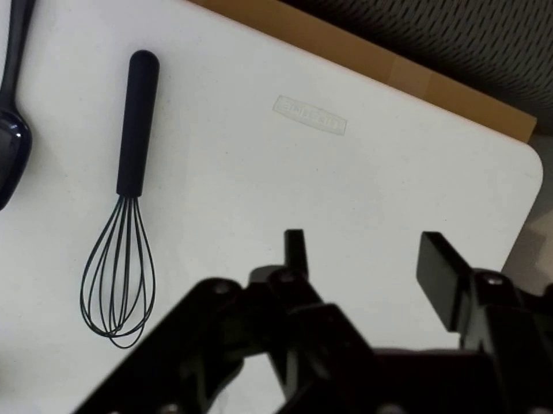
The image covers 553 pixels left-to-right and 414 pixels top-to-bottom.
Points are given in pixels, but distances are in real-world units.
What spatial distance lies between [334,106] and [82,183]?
0.246 meters

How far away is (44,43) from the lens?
356 mm

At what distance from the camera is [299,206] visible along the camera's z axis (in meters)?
0.435

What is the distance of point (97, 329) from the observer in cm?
40.9

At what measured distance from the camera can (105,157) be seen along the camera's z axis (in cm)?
38.3

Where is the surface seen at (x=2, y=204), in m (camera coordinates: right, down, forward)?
(-0.219, -0.002, 0.346)

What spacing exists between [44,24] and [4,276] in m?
0.222

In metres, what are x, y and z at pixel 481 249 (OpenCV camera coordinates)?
(0.248, 0.051, 0.504)

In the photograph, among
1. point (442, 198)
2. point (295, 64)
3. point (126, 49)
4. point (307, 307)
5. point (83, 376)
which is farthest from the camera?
point (442, 198)

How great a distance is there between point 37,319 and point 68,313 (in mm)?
28

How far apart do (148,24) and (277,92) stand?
12.6 centimetres

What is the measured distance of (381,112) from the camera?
1.413 feet

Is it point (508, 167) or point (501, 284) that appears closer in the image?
point (501, 284)

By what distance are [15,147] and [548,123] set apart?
67.9 centimetres

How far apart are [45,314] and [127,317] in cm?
7.2

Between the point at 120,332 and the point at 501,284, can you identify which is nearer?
the point at 501,284

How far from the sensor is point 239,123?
0.401 meters

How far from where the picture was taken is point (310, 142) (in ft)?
1.381

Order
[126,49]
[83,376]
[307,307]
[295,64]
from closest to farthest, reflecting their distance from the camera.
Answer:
1. [307,307]
2. [126,49]
3. [295,64]
4. [83,376]

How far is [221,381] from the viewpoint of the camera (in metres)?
0.115

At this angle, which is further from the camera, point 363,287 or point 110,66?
point 363,287

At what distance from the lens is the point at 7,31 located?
0.349m

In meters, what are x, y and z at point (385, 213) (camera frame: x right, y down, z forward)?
(0.120, 0.007, 0.461)
